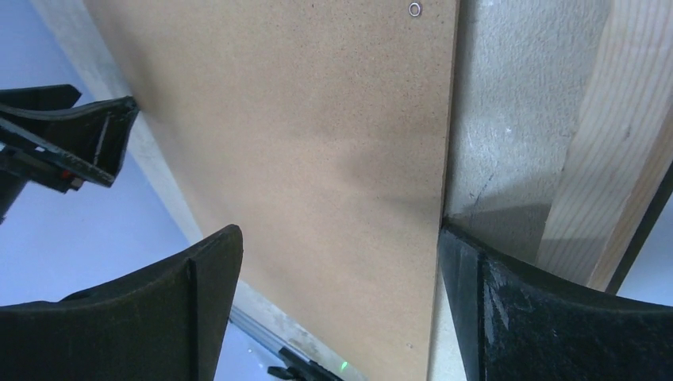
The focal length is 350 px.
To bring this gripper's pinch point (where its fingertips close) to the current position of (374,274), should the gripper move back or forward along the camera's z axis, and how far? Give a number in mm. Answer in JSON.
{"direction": "forward", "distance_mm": 60}

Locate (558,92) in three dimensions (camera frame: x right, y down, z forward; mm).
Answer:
(58, -28, 93)

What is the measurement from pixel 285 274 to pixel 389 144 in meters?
0.210

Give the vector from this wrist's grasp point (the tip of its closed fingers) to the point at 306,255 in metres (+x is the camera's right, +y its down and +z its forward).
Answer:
(-0.026, 0.029, 0.112)

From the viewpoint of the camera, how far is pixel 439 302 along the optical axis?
0.602 ft

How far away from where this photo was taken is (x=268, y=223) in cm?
27.4

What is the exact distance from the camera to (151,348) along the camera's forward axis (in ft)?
0.257

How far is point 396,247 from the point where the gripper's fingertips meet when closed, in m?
0.043

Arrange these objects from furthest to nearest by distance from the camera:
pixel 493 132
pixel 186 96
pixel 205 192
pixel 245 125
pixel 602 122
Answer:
pixel 205 192
pixel 186 96
pixel 245 125
pixel 493 132
pixel 602 122

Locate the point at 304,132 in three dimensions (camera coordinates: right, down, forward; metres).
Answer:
(-0.020, -0.033, 0.177)

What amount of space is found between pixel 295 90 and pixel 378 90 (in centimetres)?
5.0

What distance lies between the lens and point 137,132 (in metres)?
0.378

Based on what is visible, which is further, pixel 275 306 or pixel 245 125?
pixel 275 306

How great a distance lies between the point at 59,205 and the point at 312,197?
0.412 m

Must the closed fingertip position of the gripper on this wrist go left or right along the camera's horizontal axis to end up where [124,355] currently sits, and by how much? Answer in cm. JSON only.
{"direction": "left", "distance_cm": 4.2}

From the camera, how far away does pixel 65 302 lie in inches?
2.64

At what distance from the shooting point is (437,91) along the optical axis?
0.378 feet

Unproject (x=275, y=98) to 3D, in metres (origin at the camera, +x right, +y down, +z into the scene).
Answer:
(-0.035, -0.051, 0.177)

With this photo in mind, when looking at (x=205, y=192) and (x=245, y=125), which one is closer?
(x=245, y=125)

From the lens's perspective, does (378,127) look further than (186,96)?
No

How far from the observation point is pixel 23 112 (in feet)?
0.738

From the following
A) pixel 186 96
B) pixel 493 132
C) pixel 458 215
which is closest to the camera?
pixel 493 132

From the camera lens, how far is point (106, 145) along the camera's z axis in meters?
0.290

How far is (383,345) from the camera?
0.260m

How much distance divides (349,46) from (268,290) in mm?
317

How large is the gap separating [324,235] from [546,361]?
16.5 centimetres

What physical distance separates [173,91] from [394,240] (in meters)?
0.200
